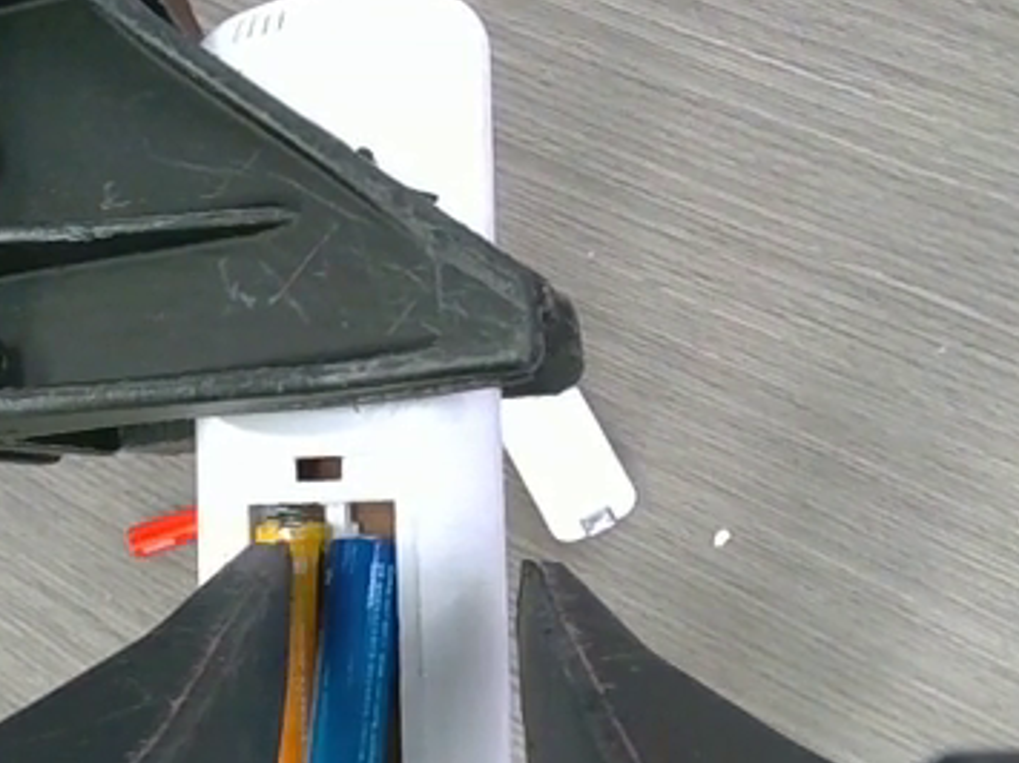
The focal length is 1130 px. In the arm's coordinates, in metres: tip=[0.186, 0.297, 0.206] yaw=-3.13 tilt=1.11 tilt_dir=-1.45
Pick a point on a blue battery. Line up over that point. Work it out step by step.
Blue battery: pixel (348, 735)
Where the gripper would land: (403, 584)
Gap right in the image: about -0.006 m
Gap up in the image: about -0.020 m
Image right, in the arm's axes = (cos(yaw), sin(yaw)) = (cos(-3.13), sin(-3.13)) = (-1.000, -0.012)
Image up, in the arm's axes = (-sin(yaw), cos(yaw)) = (0.012, -1.000)
Move = gap right * image right + gap up * image up = -0.006 * (-1.000, -0.012) + (-0.020) * (0.012, -1.000) = (0.006, 0.020) m
New position = tip + move = (0.186, 0.297) + (0.006, 0.020) = (0.192, 0.317) m
Length of the move = sqrt(0.006^2 + 0.020^2) = 0.021 m
Lined up before moving (within 0.02 m)? 0.021 >= 0.02, so no
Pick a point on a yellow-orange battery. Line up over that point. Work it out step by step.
Yellow-orange battery: pixel (305, 532)
Where the gripper would land: (403, 584)
Gap right in the image: about -0.014 m
Gap up in the image: about 0.007 m
Image right, in the arm's axes = (cos(yaw), sin(yaw)) = (cos(-3.13), sin(-3.13)) = (-1.000, -0.012)
Image up, in the arm's axes = (-sin(yaw), cos(yaw)) = (0.012, -1.000)
Move = gap right * image right + gap up * image up = -0.014 * (-1.000, -0.012) + 0.007 * (0.012, -1.000) = (0.014, -0.007) m
New position = tip + move = (0.186, 0.297) + (0.014, -0.007) = (0.200, 0.290) m
Length of the move = sqrt(0.014^2 + (-0.007)^2) = 0.016 m
Lined up before moving (within 0.02 m)? 0.016 < 0.02, so yes
